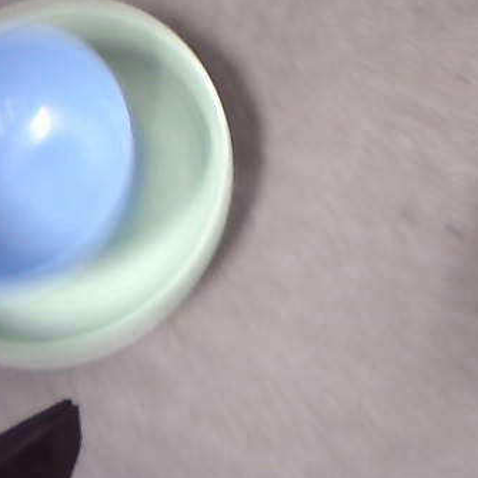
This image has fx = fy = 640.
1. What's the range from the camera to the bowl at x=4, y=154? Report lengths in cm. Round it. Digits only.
35
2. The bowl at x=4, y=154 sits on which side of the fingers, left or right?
left
